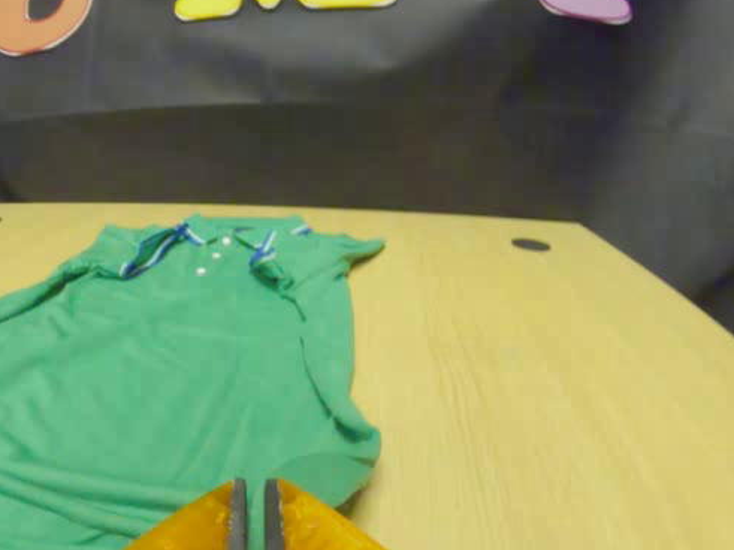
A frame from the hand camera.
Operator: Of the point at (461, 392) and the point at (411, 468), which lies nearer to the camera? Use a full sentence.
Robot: In the depth comparison of the point at (461, 392) and the point at (411, 468), the closer one is the point at (411, 468).
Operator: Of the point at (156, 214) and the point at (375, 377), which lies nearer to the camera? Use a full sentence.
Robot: In the depth comparison of the point at (156, 214) and the point at (375, 377), the closer one is the point at (375, 377).
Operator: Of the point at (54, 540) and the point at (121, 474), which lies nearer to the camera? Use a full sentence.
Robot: In the depth comparison of the point at (54, 540) and the point at (121, 474), the closer one is the point at (54, 540).
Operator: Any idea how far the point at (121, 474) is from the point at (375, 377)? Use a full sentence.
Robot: The point at (121, 474) and the point at (375, 377) are 18.1cm apart.
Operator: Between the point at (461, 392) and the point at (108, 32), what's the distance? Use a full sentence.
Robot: In the real scene, the point at (461, 392) and the point at (108, 32) are separated by 80.1cm, point to point.
